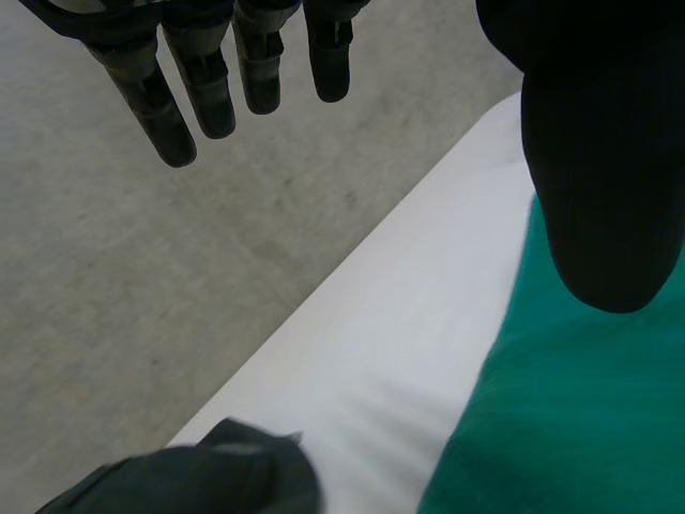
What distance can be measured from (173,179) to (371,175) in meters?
0.351

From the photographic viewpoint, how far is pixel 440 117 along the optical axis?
87.4 centimetres

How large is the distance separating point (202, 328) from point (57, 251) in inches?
8.78

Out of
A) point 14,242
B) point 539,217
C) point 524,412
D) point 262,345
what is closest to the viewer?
point 524,412

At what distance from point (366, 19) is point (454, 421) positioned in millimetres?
760

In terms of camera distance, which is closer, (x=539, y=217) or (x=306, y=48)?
(x=539, y=217)

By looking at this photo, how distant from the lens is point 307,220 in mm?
733

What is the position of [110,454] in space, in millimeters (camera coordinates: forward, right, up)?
(587, -328, -274)

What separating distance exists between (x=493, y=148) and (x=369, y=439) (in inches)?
21.23

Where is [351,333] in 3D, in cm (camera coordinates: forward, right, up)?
(50.1, 1.0, -8.7)

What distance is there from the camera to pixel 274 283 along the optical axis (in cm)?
70.3

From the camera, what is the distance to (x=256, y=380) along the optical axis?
0.582 m

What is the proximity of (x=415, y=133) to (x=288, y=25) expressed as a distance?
1.014 ft

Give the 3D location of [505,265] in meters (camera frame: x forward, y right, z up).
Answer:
(0.400, 0.155, -0.004)

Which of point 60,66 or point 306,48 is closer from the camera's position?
point 60,66

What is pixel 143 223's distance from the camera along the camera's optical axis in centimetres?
61.3

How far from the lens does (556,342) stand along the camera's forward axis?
28.3cm

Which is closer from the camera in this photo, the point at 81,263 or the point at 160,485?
the point at 160,485

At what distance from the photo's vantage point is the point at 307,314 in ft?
2.156

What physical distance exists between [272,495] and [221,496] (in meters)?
0.045

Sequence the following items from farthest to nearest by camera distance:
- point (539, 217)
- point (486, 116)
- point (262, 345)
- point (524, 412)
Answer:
point (486, 116), point (262, 345), point (539, 217), point (524, 412)

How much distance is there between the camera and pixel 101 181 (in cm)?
58.9

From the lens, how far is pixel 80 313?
0.574 m
